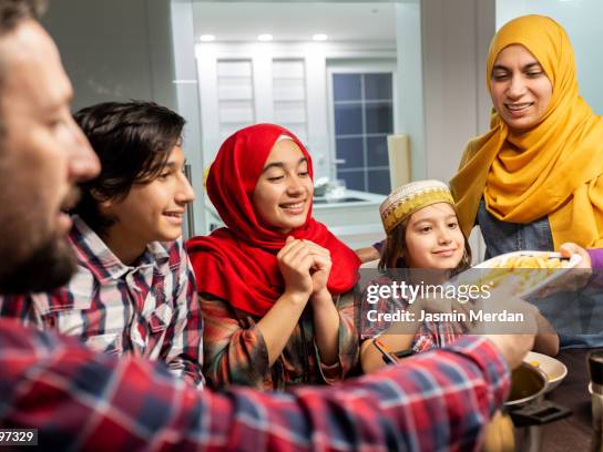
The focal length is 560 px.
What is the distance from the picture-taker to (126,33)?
2266mm

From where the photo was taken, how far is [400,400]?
1.83 ft

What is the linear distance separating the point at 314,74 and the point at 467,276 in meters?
4.39

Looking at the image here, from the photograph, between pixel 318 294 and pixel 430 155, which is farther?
pixel 430 155

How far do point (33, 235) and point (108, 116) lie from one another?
0.59m

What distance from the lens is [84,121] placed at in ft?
3.53

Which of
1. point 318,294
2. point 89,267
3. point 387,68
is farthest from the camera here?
point 387,68

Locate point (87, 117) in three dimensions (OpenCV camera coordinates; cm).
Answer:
(-41, -21, 108)

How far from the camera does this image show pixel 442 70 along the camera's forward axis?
2601 millimetres

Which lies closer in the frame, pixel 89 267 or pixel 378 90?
pixel 89 267

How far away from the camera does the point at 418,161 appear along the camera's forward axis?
8.94ft

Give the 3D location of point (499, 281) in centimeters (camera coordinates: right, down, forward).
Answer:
(35, 10, 101)

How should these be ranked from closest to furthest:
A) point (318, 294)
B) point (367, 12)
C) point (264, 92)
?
point (318, 294) → point (367, 12) → point (264, 92)

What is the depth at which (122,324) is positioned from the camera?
41.3 inches

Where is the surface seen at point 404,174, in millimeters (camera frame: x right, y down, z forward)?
(508, -256, 2790)

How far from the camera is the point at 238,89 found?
4103 millimetres

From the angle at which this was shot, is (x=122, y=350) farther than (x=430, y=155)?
No

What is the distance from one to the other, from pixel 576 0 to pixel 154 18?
1.91 metres

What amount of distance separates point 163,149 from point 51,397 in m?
0.68

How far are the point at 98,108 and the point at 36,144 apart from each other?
62cm

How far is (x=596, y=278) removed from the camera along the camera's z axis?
4.12ft

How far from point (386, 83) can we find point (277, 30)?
2464 mm

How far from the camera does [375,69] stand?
5.56 metres
